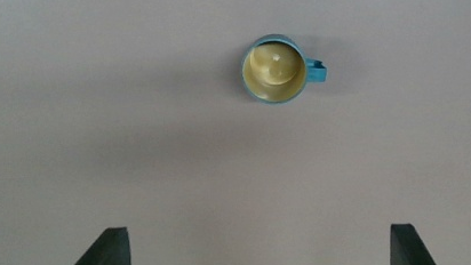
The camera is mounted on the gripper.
For alignment with the handle, the direction of travel is right.
The gripper's remaining advance to be level with the handle is 43 centimeters.
